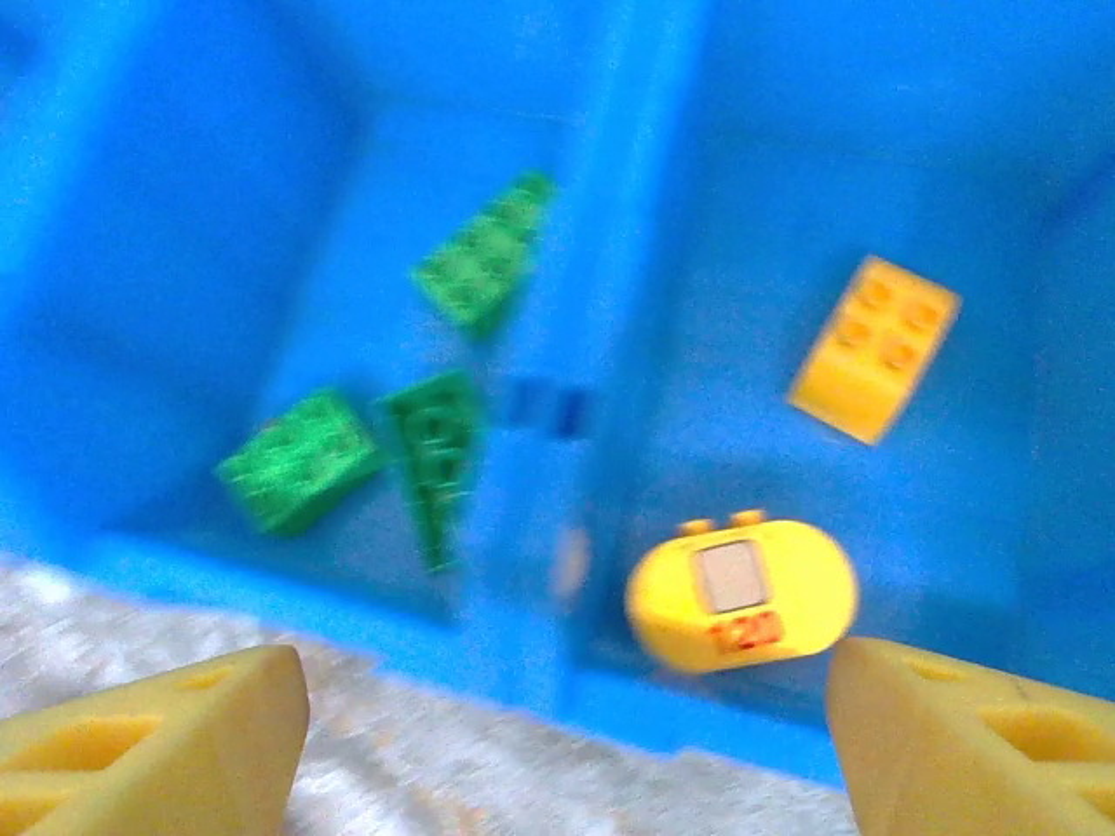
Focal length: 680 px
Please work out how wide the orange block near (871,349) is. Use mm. 33
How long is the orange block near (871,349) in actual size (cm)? 5.7
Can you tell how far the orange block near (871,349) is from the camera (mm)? 219
